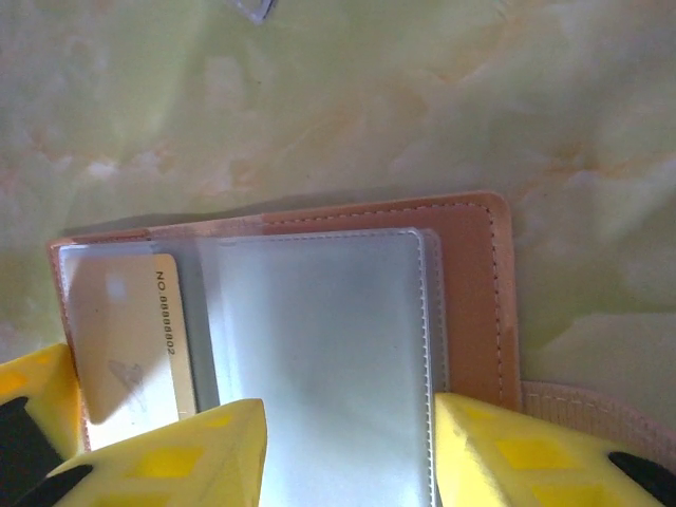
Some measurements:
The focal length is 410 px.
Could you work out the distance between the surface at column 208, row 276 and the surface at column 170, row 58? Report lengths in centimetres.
6.5 centimetres
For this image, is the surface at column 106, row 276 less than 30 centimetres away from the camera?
yes
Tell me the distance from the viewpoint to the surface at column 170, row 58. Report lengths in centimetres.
12.0 centimetres
